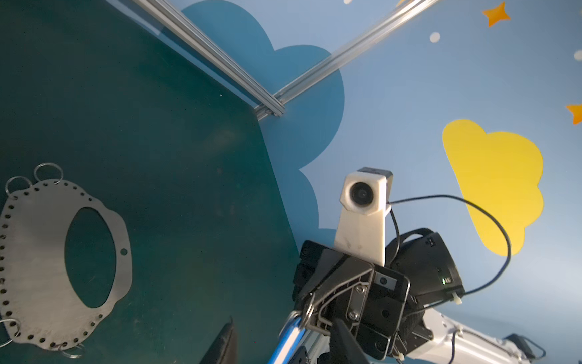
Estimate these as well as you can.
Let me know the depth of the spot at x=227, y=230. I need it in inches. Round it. Around 19 inches.
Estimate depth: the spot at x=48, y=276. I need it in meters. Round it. Around 0.21 meters.
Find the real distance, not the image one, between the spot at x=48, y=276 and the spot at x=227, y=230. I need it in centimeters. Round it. Around 29 centimeters.
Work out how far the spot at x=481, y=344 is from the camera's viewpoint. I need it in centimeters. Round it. Around 32 centimeters.
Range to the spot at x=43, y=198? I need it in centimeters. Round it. Around 24 centimeters.
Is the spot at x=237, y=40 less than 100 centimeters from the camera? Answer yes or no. Yes.
